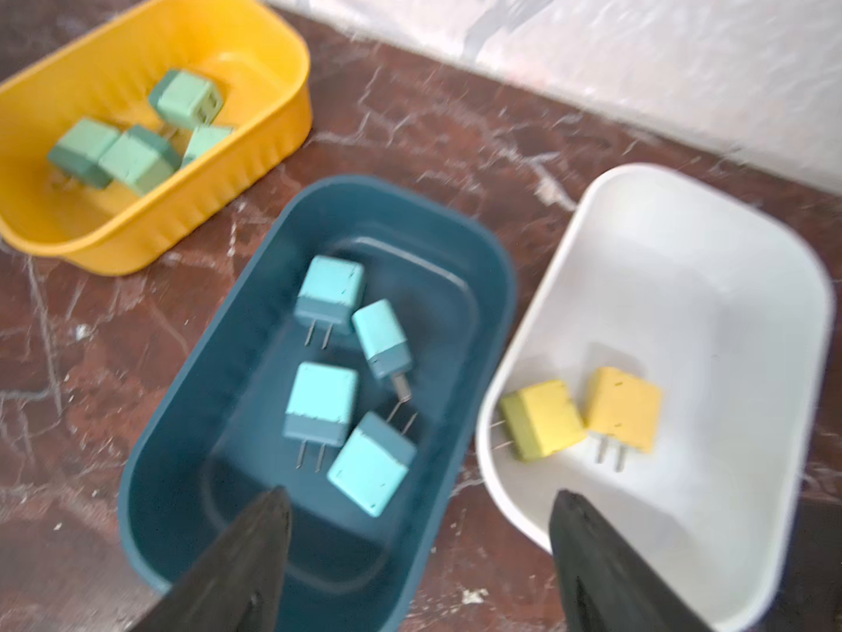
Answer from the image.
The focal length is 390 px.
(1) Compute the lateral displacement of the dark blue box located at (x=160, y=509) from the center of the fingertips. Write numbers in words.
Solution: Left by fifteen centimetres.
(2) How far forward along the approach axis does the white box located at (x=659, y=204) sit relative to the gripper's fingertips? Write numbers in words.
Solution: Twenty-three centimetres.
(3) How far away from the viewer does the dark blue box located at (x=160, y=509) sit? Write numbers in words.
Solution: Twenty-two centimetres.
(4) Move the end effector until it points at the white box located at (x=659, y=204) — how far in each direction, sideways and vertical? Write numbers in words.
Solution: Right by eighteen centimetres and up by one centimetre.
